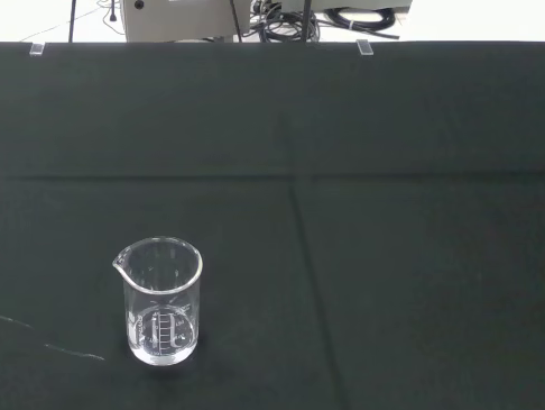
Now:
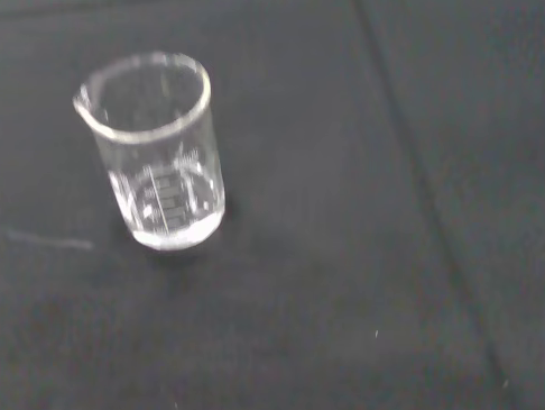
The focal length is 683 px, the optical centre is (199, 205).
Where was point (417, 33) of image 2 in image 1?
[332, 232]
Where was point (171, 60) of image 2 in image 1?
[178, 241]
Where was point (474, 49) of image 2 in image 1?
[367, 249]
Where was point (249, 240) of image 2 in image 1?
[213, 365]
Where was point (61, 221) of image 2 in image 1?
[82, 339]
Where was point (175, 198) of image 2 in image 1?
[167, 331]
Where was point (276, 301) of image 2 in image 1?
[228, 408]
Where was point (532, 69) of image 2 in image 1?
[402, 267]
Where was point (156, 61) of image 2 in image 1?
[169, 241]
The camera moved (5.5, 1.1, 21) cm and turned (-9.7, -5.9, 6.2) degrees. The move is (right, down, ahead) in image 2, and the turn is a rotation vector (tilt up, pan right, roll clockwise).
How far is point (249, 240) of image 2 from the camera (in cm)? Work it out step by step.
Same point in image 1: (213, 365)
Lens distortion: small
Without the rotation = (213, 365) rotated by (9.7, 5.9, -6.2) degrees = (293, 241)
Parallax in x = 293 − 249 = 44 px
Pixels from centre = 293 − 199 = 94 px
Depth = (focal length × move right − pixels from centre × move ahead) ÷ parallax = (683 × 5.5 − 94 × 21) ÷ 44 = (3756.5 − 1974) ÷ 44 = 1782.5 ÷ 44 = 40.5 cm
